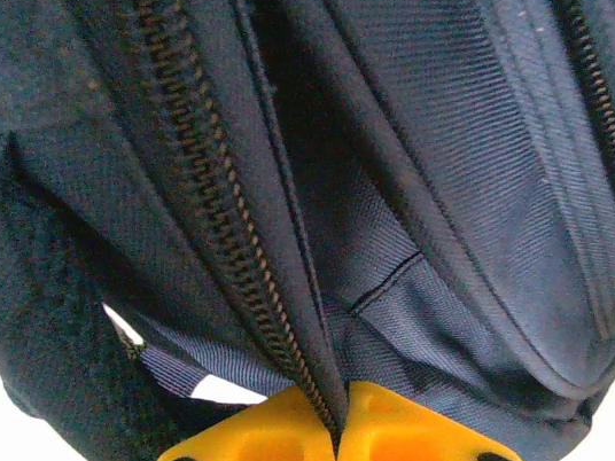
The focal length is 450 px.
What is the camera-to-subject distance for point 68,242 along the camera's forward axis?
0.072 metres

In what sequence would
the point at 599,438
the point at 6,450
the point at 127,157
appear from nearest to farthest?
the point at 127,157
the point at 6,450
the point at 599,438

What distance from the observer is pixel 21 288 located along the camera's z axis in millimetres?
67

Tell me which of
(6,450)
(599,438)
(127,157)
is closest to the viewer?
(127,157)

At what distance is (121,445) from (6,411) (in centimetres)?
7.9

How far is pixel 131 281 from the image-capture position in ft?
0.250

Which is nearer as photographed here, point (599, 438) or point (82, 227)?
point (82, 227)

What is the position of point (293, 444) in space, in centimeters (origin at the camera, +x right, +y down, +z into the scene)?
(-0.2, 3.4, 6.9)

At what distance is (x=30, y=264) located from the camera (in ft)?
0.220

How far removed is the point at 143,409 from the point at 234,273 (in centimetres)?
3.4

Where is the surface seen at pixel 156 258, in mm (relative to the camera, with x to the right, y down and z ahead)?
(-24, 4, 71)

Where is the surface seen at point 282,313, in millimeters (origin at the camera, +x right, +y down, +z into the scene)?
(-4, 13, 68)

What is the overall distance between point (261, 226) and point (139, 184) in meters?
0.018

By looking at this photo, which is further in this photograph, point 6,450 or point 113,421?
point 6,450

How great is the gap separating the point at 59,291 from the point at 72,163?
0.80 inches

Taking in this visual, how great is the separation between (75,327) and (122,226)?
0.72 inches

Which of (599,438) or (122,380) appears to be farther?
(599,438)

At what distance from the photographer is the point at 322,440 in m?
0.067

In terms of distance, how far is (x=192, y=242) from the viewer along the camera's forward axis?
6.8cm

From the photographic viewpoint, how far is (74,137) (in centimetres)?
6.3

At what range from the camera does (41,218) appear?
0.225ft

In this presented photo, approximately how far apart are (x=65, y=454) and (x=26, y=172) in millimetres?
120

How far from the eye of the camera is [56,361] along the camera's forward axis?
0.071m
